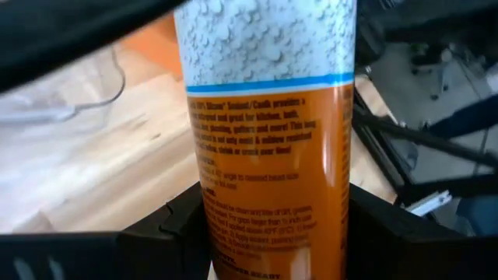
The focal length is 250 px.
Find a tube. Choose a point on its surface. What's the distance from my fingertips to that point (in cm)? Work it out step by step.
Where the fingertips would meet: pixel (274, 186), depth ≈ 11.0 cm
Tube: pixel (267, 49), depth ≈ 5.6 cm
Forward = object depth − fingertip depth = 5.6 − 11.0 = -5.4 cm
Right of the fingertips ≈ -0.6 cm
Down from the fingertips ≈ -4.0 cm
Total distance = √(forward² + right² + down²) = √((-5.4)² + (-0.6)² + (-4.0)²) = 6.7 cm
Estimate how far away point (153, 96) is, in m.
0.384
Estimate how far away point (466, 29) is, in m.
0.143
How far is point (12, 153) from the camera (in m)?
0.279
